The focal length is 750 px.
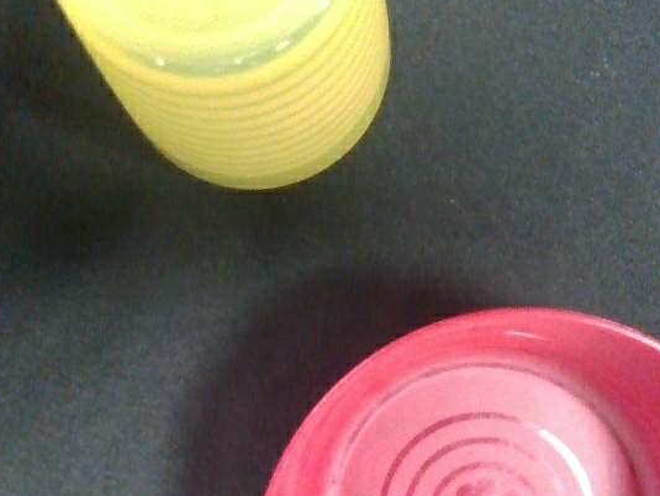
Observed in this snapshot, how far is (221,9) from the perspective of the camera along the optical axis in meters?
0.127

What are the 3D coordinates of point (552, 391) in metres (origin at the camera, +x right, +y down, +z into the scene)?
(0.059, 0.038, 0.201)

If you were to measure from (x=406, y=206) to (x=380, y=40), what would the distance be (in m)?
0.050

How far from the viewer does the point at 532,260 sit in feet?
0.680

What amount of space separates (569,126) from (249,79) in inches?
4.32

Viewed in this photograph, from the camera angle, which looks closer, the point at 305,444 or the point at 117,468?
the point at 305,444

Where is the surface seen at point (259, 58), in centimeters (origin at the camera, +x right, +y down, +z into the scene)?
(-1.2, -3.3, 13.0)

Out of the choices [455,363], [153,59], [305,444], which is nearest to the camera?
[153,59]

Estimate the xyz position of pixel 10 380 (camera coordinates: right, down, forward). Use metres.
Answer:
(-0.088, 0.037, 0.206)

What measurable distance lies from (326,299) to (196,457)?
56mm

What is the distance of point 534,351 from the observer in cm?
19.4

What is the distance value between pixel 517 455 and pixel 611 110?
97 mm

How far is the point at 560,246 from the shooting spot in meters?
0.207

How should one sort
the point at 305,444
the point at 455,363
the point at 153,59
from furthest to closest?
the point at 455,363
the point at 305,444
the point at 153,59

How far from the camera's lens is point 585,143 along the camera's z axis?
0.683ft

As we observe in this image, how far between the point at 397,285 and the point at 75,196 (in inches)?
3.64

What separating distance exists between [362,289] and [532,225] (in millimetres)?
50

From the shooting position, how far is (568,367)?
195 millimetres

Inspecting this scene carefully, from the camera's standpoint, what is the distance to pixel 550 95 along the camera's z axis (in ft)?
0.685

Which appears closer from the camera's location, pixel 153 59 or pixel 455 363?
pixel 153 59

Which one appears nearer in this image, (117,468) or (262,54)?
(262,54)

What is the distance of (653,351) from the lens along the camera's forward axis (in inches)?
6.27

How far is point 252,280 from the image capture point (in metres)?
0.207
